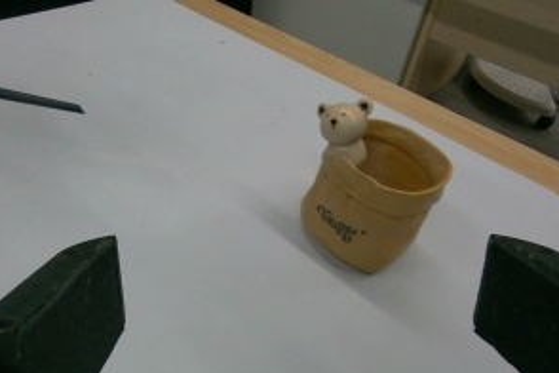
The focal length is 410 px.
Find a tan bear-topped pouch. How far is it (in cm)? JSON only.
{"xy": [367, 202], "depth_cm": 24.6}
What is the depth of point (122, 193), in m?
0.319
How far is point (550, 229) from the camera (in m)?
0.339
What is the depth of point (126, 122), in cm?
38.3
